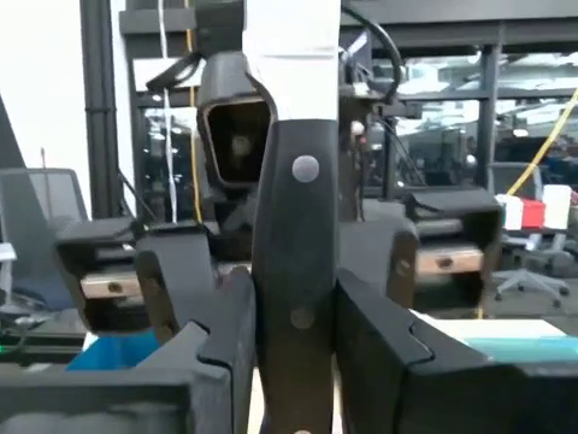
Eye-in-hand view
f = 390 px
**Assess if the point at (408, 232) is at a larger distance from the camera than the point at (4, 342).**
No.

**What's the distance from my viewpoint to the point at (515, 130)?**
365.1 cm.

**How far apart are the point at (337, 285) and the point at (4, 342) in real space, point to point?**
76.4 cm.

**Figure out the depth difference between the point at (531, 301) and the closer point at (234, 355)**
319.9 cm.

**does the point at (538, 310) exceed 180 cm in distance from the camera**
Yes.

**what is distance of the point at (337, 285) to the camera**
9.5 cm.

